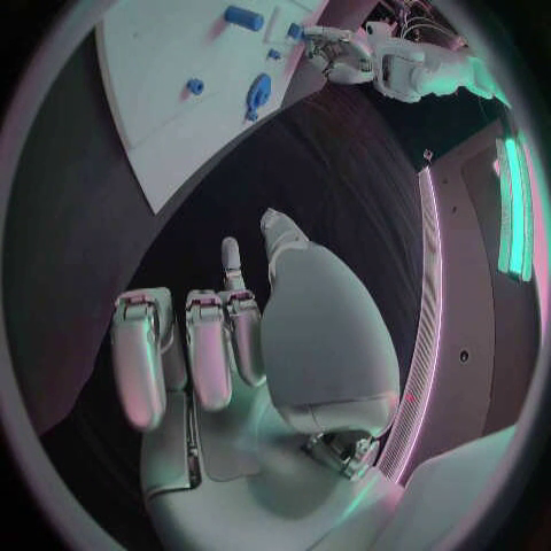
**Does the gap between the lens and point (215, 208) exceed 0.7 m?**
no

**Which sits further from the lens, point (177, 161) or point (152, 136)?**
point (177, 161)

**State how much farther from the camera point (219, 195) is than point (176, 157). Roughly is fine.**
0.14 m

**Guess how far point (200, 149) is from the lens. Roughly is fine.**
0.20 m

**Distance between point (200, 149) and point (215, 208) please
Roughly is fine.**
0.11 m

